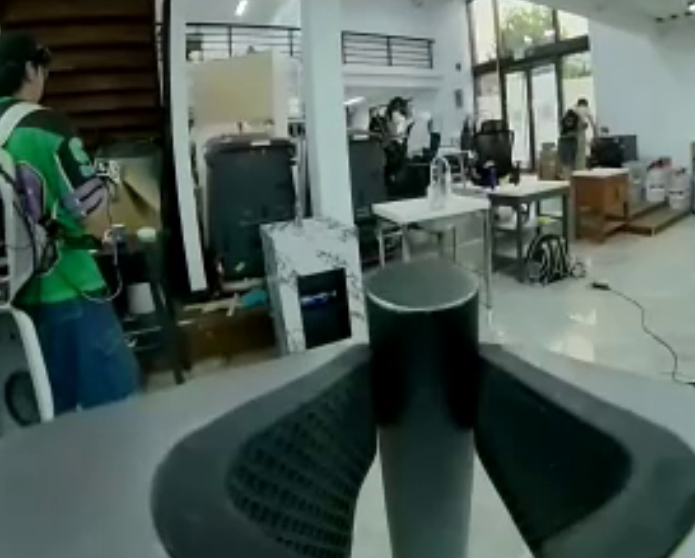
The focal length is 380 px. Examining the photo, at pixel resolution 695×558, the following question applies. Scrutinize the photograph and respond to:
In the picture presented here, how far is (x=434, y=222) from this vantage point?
246.6 centimetres

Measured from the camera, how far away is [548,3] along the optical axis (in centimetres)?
293.0

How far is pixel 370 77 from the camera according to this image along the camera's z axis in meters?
5.152

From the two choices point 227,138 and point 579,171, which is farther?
point 579,171

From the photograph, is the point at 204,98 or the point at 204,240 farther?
the point at 204,98

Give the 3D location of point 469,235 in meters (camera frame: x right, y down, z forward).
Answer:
(1.144, -0.379, 3.510)

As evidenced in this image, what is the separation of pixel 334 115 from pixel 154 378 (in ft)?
6.470

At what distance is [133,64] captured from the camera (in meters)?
2.908

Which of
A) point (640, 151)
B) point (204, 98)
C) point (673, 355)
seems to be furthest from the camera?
point (640, 151)

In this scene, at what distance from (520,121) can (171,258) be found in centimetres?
482.5

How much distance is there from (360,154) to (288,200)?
66.1 cm

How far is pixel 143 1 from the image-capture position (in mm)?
2391

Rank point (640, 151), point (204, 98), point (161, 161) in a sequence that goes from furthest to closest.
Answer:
1. point (640, 151)
2. point (204, 98)
3. point (161, 161)

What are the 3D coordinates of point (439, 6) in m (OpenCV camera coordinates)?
(1.311, -4.117, 4.762)

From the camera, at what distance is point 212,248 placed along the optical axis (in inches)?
104.55

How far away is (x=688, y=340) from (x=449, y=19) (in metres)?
5.287

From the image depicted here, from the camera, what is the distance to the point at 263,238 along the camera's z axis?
2401 millimetres

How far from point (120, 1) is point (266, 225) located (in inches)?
84.33

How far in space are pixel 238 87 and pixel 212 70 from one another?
381mm

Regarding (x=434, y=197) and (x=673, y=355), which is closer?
(x=673, y=355)

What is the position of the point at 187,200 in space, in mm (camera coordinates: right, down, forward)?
(-1067, -478, 2486)

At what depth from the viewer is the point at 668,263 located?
113.48 inches

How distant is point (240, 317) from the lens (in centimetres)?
251.4
